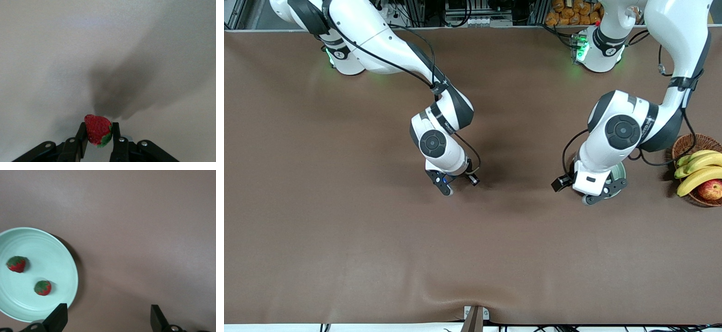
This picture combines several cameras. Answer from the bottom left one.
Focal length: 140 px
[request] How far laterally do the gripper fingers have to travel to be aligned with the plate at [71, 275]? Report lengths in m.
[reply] 0.090 m to the left
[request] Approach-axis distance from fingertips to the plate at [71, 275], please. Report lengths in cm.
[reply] Roughly 13.9 cm
